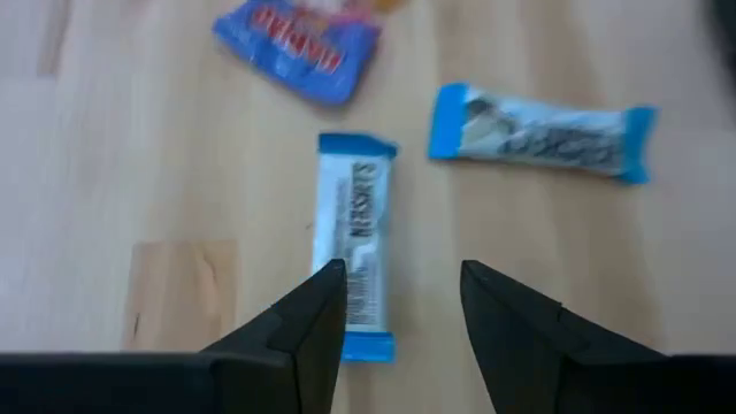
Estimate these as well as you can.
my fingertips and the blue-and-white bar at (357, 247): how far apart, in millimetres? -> About 37 millimetres.
